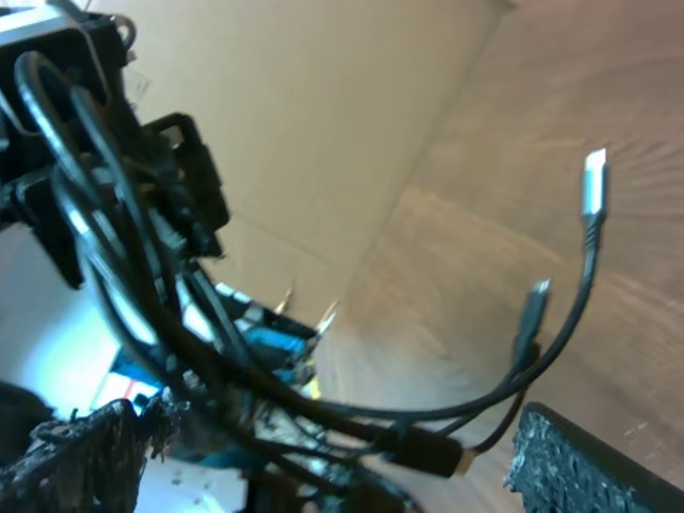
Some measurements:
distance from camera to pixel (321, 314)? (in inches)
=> Maybe 40.0in.
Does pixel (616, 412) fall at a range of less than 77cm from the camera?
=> yes
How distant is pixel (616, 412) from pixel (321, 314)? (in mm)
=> My estimate is 726mm.
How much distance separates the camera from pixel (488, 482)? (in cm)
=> It's roughly 41.0cm from the lens.
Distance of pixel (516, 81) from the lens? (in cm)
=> About 71.2cm.
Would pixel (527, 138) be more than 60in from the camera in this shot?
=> no
